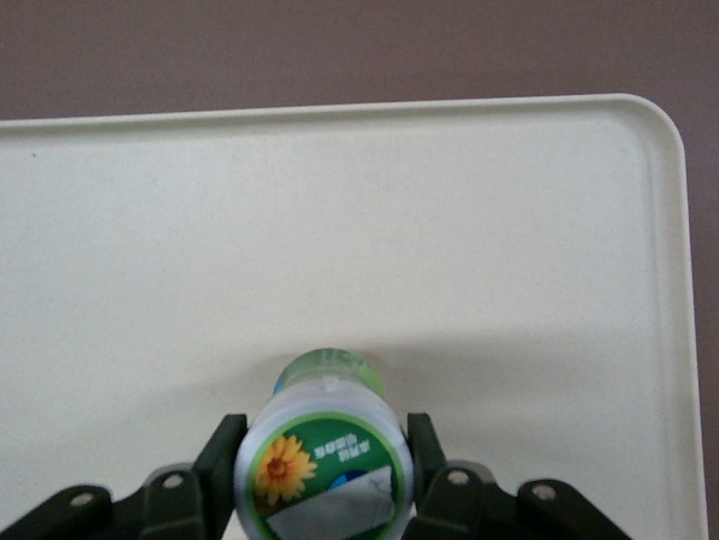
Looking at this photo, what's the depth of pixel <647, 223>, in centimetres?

Roughly 25.1 centimetres from the viewpoint.

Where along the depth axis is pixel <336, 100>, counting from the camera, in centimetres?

24.1 centimetres or so.

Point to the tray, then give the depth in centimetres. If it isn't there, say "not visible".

<509, 283>, 24.5 centimetres

